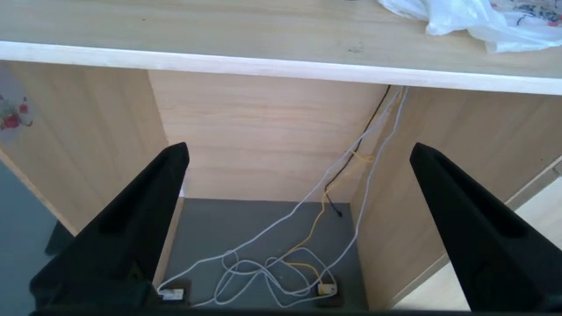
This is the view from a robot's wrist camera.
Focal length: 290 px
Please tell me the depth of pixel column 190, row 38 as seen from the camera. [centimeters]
29 centimeters
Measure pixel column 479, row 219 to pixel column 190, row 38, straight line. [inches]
11 inches
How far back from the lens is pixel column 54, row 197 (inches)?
19 inches
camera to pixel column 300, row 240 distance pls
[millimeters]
1153 millimeters
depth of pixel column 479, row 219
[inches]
3 inches
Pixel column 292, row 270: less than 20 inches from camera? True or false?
false
